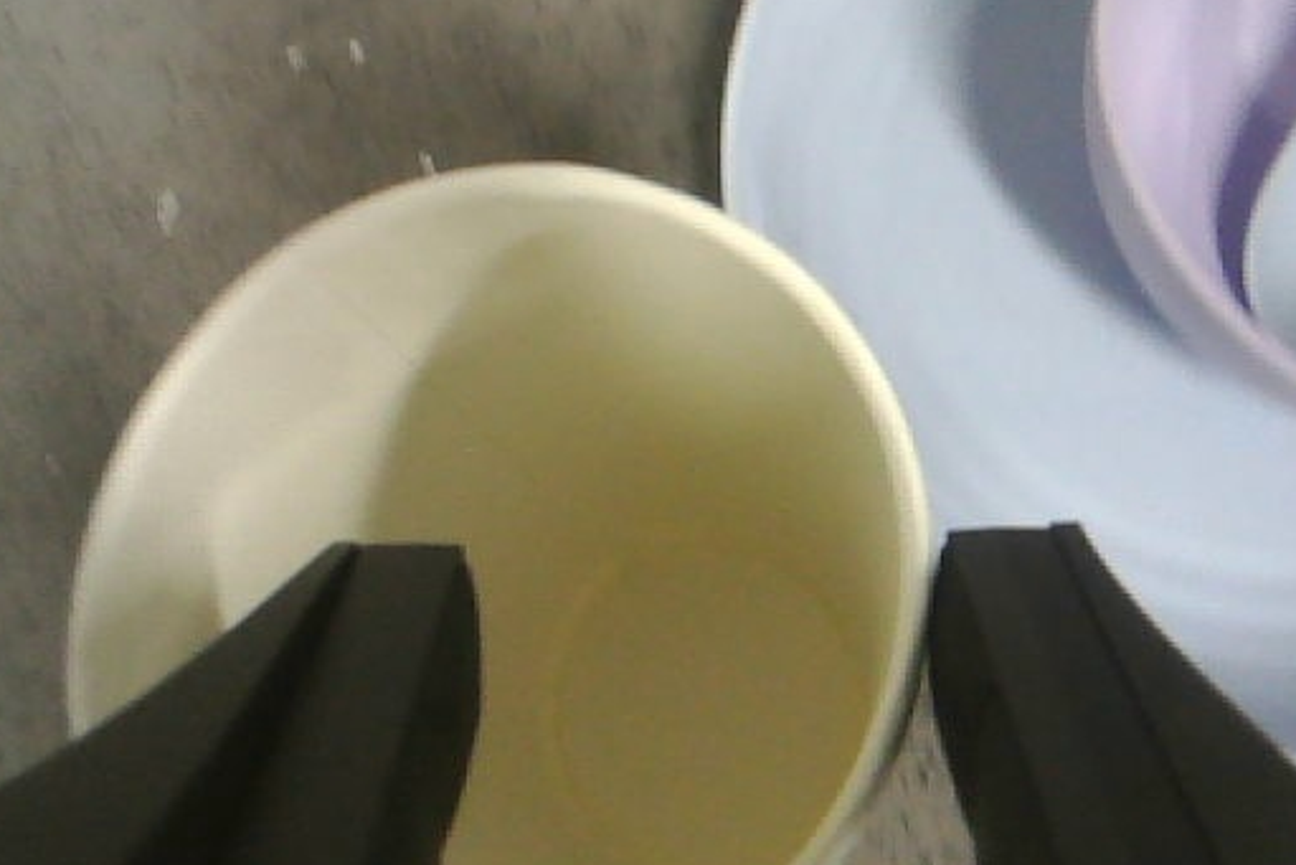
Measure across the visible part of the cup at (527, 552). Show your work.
Real size ≈ 8.0 cm
Endpoints: (187, 334), (879, 779)
Apparent size = sqrt((879 - 187)^2 + (779 - 334)^2) = 823 px
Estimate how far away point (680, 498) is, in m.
0.18
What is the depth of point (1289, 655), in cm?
23.6
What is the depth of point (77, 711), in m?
0.11
